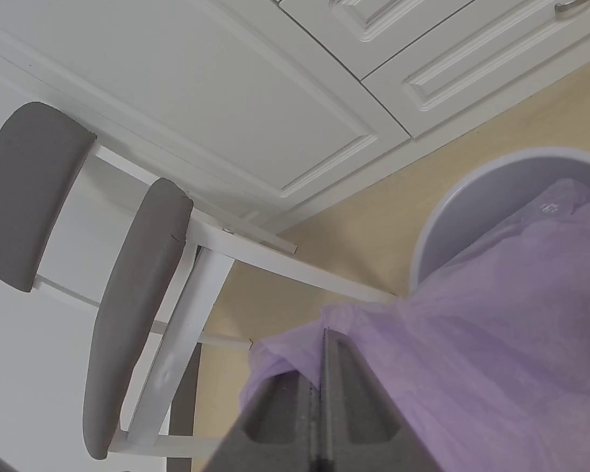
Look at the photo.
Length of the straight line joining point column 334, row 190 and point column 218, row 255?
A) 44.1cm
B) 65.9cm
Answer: A
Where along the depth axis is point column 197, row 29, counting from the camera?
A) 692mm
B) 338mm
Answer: B
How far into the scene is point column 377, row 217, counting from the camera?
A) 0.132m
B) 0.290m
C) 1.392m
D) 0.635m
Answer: D
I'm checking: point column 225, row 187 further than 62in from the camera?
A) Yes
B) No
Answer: B
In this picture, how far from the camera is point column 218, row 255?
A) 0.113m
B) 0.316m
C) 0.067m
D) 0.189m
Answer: B
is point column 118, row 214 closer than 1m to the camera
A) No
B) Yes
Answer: B
